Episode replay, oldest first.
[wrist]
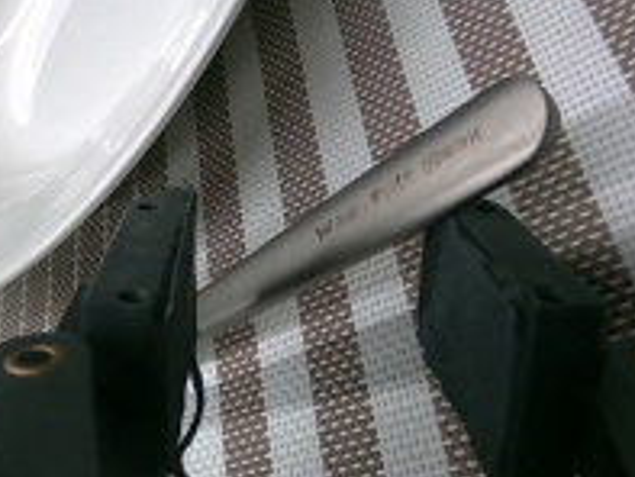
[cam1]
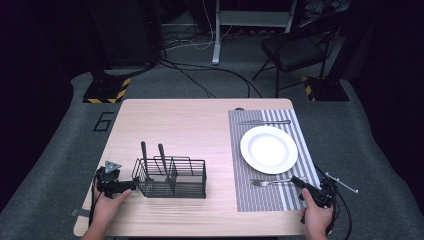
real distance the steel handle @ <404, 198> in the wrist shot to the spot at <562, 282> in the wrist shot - 0.9 inches
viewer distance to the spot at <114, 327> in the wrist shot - 2.8 inches
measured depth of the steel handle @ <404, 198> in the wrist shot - 3.5 inches
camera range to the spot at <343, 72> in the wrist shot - 6.1 inches
